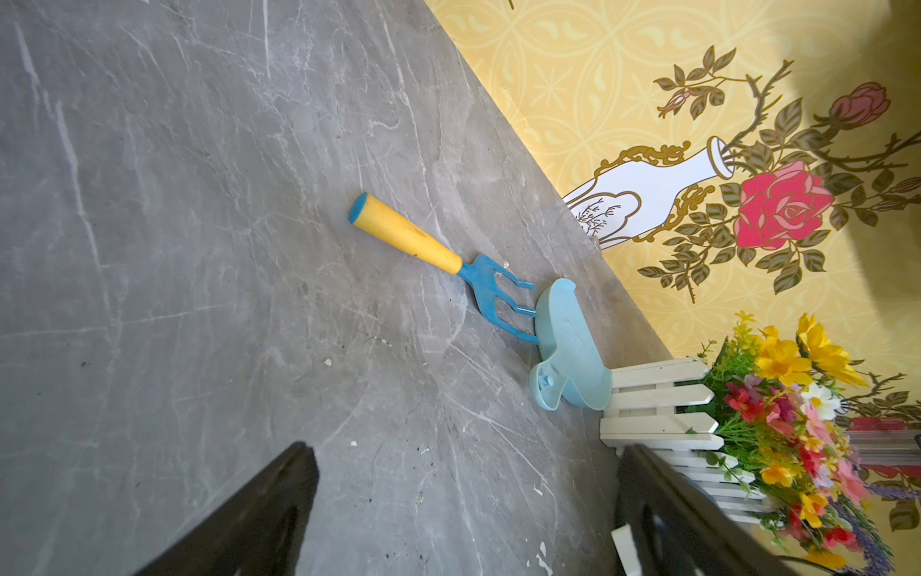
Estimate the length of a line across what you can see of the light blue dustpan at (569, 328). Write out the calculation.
Real size ≈ 15.0 cm
Opposite edges: (569, 280), (571, 403)
Size in the image = √((571 − 569)² + (403 − 280)²) = 123 px
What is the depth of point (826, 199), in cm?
43.5
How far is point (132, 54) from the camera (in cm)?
18.7
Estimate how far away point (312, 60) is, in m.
0.27
